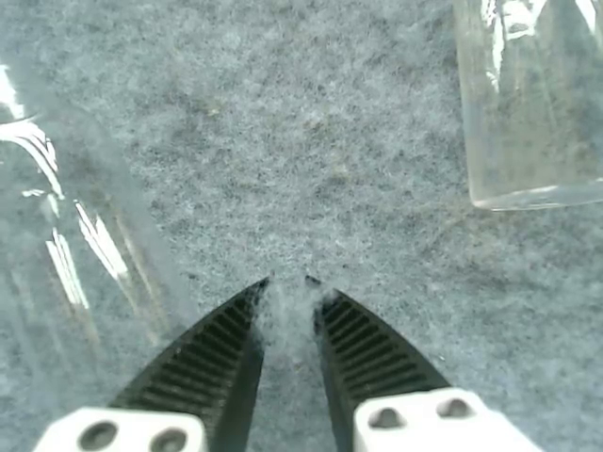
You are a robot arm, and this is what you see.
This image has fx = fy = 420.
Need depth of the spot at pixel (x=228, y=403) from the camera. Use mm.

~85 millimeters

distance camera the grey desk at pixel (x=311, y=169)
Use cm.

~13.8 centimeters

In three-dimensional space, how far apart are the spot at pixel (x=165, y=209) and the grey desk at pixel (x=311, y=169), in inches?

~1.9 inches

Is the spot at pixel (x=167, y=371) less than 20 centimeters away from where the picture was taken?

yes

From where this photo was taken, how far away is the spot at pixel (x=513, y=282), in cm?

~13.3 centimeters

